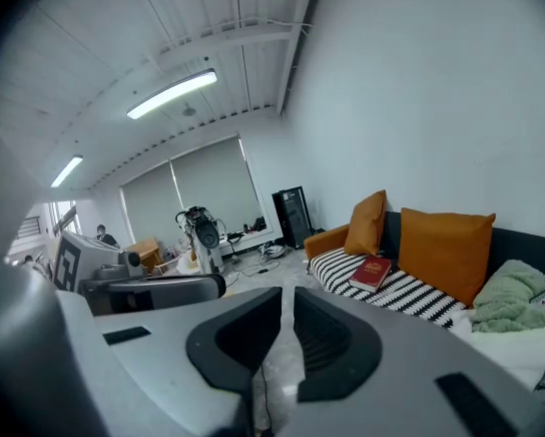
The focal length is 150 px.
Query: The spot at [305, 119] and the red book located at [372, 273]: which of them is farther from the lens?
Result: the spot at [305, 119]
Query: What's farther from the viewpoint: the spot at [220, 269] or the spot at [173, 194]?
Result: the spot at [173, 194]
Query: What depth would a depth sensor at the camera report for the spot at [267, 110]?
Result: 9.7 ft
